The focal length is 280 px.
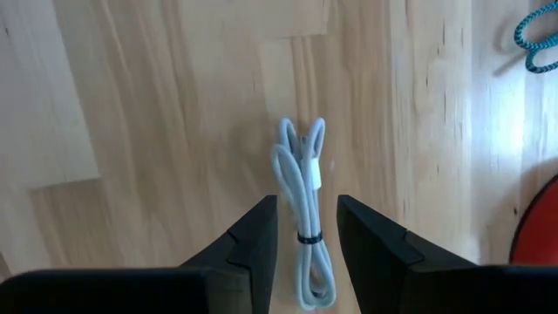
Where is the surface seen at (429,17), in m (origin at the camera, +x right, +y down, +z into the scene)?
(0.088, -0.085, 0.170)

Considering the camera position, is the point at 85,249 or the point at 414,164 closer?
the point at 85,249

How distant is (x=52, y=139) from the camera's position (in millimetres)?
134

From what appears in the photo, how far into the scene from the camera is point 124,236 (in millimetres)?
150

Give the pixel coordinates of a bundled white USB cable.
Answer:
(304, 221)

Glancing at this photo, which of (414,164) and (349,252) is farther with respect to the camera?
(414,164)

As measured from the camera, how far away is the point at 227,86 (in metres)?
0.149

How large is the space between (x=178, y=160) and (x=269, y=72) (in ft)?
0.223

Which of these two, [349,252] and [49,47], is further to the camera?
[49,47]

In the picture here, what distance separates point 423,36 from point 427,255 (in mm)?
155

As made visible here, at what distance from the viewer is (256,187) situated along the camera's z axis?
0.534 ft

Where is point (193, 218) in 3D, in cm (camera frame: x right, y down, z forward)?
(-5.1, 3.3, 15.7)

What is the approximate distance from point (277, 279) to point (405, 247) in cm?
12.8

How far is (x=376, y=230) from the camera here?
0.075 metres

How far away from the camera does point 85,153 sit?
0.139 metres

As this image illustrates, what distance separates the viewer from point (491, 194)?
8.13 inches

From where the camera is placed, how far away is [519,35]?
180mm

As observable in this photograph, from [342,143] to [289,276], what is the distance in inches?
3.52

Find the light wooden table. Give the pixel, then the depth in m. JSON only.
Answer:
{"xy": [158, 105], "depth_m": 0.143}
